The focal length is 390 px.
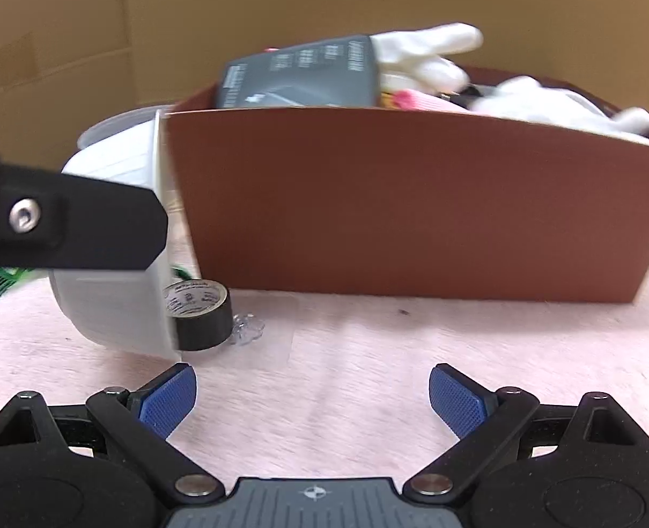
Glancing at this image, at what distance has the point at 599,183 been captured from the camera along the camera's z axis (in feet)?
0.545

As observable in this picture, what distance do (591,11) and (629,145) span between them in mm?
221

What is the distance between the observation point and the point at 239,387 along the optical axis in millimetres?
173

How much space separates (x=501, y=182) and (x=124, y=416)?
17.6 centimetres

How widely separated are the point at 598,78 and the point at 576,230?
0.757ft

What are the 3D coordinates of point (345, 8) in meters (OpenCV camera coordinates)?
(0.019, -0.214, 0.289)

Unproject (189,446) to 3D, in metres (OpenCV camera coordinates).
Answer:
(-0.055, 0.075, 0.146)

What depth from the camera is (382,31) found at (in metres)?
0.298

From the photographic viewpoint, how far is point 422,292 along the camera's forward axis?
221mm

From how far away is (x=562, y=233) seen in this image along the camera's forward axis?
186mm

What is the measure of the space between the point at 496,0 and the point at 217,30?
24.6cm

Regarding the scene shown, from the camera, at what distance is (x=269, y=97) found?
21.1 cm

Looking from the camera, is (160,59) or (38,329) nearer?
(38,329)

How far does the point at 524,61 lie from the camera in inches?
11.58

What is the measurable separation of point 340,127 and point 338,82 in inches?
2.05

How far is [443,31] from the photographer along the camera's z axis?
224 millimetres

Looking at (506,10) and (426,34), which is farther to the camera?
(506,10)

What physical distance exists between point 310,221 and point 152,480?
6.15 inches

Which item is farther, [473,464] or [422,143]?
[422,143]

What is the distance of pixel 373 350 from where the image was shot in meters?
0.191

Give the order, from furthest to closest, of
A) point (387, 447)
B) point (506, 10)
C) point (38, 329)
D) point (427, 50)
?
point (506, 10), point (427, 50), point (38, 329), point (387, 447)

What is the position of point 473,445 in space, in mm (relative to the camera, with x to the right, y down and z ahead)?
(29, 35, 68)

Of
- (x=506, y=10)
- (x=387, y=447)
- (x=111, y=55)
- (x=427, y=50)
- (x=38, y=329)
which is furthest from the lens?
(x=111, y=55)
